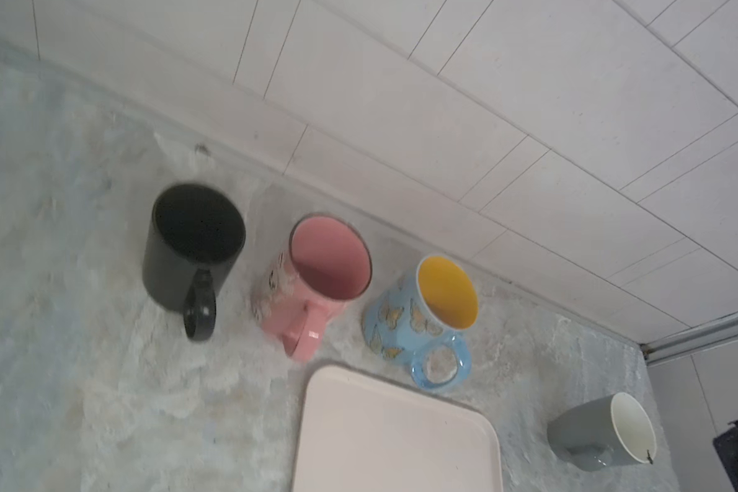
the spot where the handle seen at (452, 342) is: what camera-relative move (left/right, up/down, forward/back) gets the black mug seen at (196, 226) there? Report lengths in cm.
26 to the right; 11 down; 3 forward
quick one: does the pink mug seen at (332, 244) move right or left to get to the black mug seen at (196, 226)?
left
Up or down in the image: which way must the handle move to reach the pink mug seen at (332, 244)?
up
I'm curious, is the pink mug seen at (332, 244) narrower than 20 centimeters? Reply YES or NO.
YES
Is the black mug seen at (196, 226) less wide than 18 centimeters? Reply YES or NO.
YES
